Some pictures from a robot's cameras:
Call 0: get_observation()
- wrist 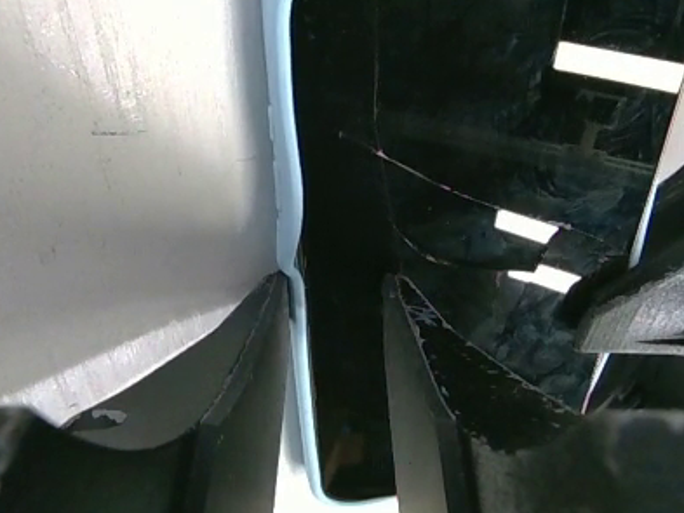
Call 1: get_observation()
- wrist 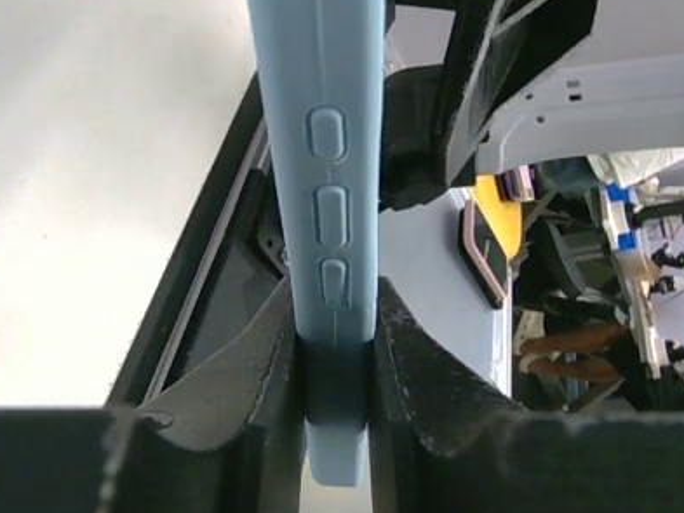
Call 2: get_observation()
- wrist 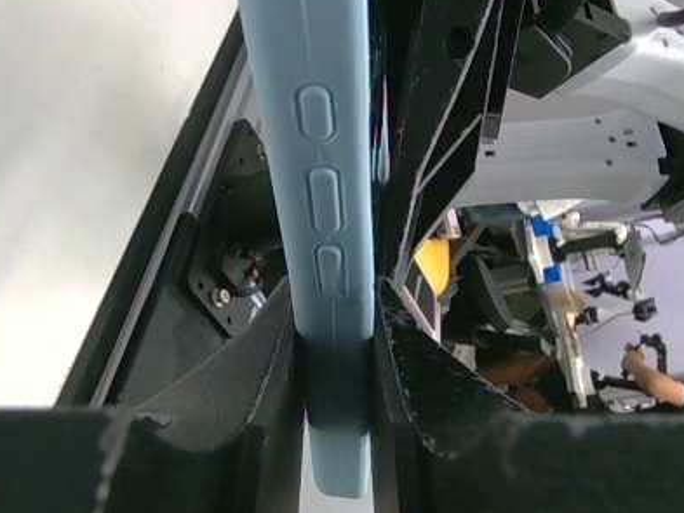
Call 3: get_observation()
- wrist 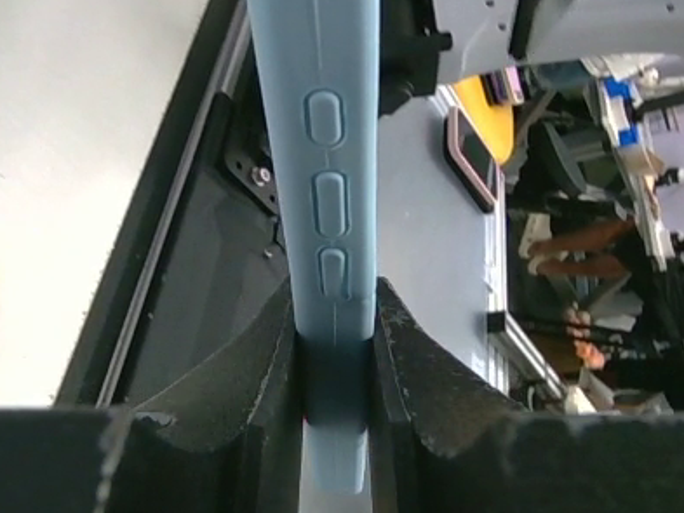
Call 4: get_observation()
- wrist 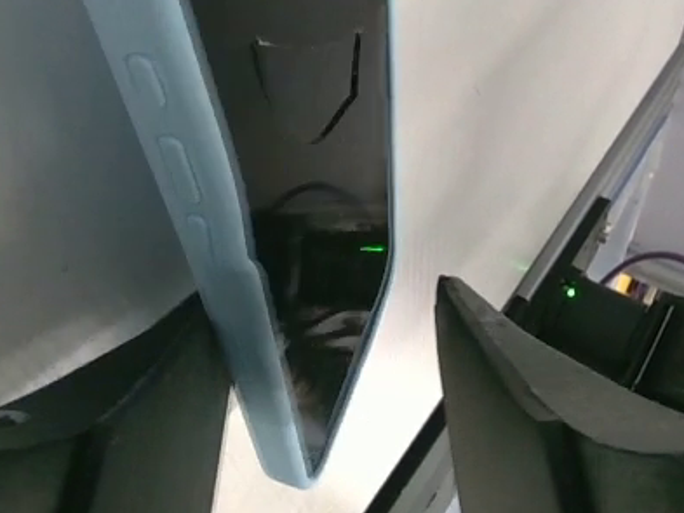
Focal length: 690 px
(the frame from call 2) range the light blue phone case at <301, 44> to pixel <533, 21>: 0.26 metres
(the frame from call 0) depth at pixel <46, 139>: 0.10 metres
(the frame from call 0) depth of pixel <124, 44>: 0.10 metres
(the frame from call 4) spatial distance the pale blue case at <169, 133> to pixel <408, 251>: 0.16 metres
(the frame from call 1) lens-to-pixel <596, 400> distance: 3.82 metres
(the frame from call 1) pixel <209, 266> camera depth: 0.42 metres
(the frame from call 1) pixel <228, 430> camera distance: 0.07 metres
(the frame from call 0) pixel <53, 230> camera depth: 0.11 metres
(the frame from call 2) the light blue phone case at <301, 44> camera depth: 0.07 metres
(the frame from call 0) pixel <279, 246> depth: 0.15 metres
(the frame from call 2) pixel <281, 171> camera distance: 0.09 metres
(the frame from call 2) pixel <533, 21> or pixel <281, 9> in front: pixel <281, 9>
